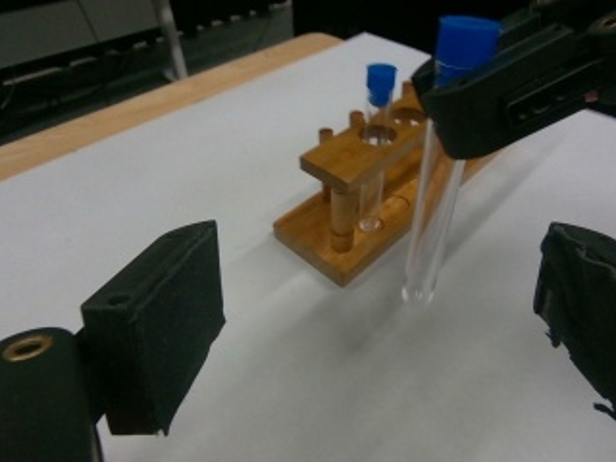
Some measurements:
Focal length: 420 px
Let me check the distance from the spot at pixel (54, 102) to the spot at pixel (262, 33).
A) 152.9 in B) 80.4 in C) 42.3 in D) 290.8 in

C)

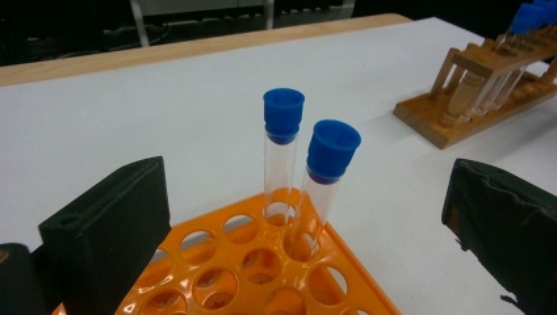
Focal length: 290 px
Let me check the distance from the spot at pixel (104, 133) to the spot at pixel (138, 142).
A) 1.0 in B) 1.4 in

B)

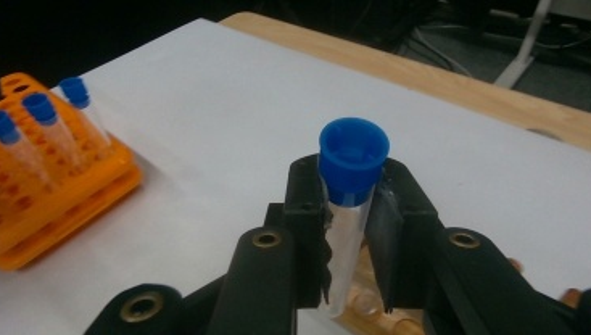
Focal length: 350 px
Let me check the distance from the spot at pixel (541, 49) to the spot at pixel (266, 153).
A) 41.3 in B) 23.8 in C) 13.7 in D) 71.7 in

D)

